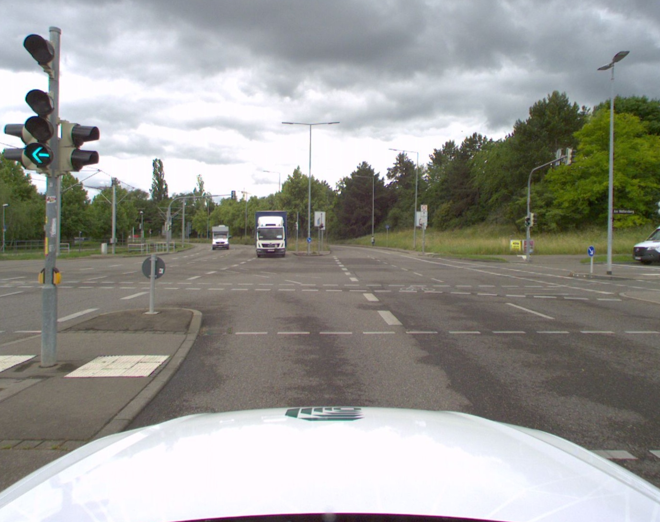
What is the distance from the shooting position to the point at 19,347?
20.3 ft

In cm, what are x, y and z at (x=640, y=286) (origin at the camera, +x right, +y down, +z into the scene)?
(904, 72, 1392)

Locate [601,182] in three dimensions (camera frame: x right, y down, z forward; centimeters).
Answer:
(2489, -716, 4309)

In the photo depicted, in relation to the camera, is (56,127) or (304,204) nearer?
(56,127)

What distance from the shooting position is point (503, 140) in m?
63.0

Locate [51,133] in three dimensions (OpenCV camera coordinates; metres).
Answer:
(-3.14, -1.41, 5.05)

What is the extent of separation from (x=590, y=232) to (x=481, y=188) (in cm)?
1866

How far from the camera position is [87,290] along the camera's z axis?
13.5m

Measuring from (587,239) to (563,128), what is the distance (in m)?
13.3

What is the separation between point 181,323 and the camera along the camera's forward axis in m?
7.71

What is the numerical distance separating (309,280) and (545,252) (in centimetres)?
2490

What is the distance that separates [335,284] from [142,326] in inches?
321

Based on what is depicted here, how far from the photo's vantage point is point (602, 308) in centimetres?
969

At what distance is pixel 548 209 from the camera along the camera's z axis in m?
47.9

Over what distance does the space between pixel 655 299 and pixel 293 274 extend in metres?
12.2

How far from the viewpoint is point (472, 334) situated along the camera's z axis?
7.22 meters

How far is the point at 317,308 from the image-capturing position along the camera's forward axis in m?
9.84

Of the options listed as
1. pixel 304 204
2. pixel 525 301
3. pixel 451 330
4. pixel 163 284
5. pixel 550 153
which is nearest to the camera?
pixel 451 330

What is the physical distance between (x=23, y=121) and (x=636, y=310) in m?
10.8

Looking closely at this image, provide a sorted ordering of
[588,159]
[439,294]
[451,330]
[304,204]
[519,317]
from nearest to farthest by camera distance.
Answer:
[451,330] < [519,317] < [439,294] < [588,159] < [304,204]

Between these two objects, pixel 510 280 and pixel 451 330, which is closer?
pixel 451 330

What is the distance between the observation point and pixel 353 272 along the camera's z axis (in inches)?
833

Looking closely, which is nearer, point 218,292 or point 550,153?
point 218,292
